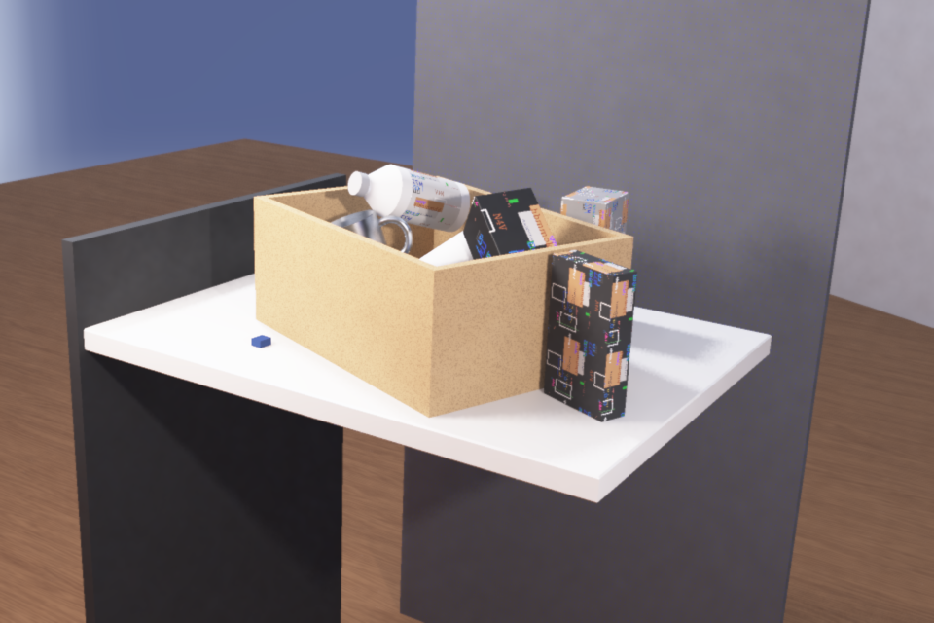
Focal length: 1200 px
- Distance of the bottle at pixel (413, 197) from camera < 350 cm? Yes or no?
- yes
- I'd like to know which is nearer the camera: the point at (877, 413) or the box at pixel (590, 334). Answer in a sentence.
- That's the box at pixel (590, 334).
- Which one's nearer, the point at (260, 252) or the point at (406, 375)? Tell me briefly.
- The point at (406, 375), I think.
- What's the range from the camera to the point at (641, 354)? Round it. Tell me briefly.
- About 156 cm from the camera.
- The point at (861, 276) or the point at (598, 301), farther from camera? Tell me briefly.
- the point at (861, 276)
